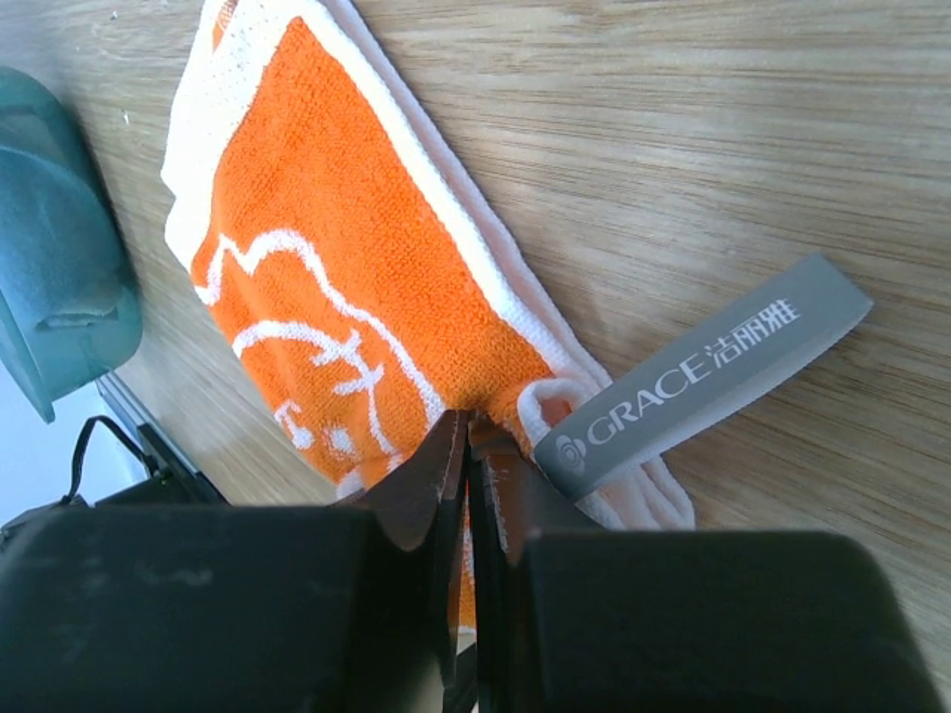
Compare the grey tag and the towel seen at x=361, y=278: which is nearer the fingertips?
Answer:
the towel
